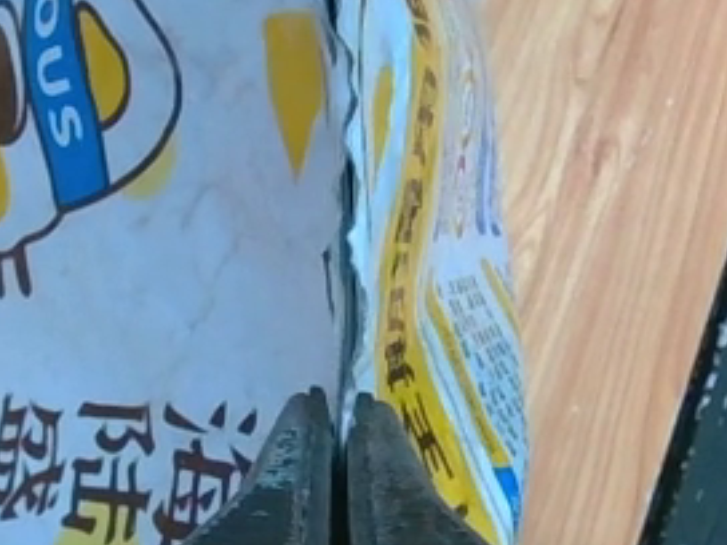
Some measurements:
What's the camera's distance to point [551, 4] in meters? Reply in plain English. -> Close to 0.424 m.
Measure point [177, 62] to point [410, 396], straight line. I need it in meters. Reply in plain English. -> Around 0.063 m.
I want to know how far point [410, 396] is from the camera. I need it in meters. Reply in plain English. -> It's roughly 0.179 m from the lens.
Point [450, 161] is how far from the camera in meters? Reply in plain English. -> 0.201 m.
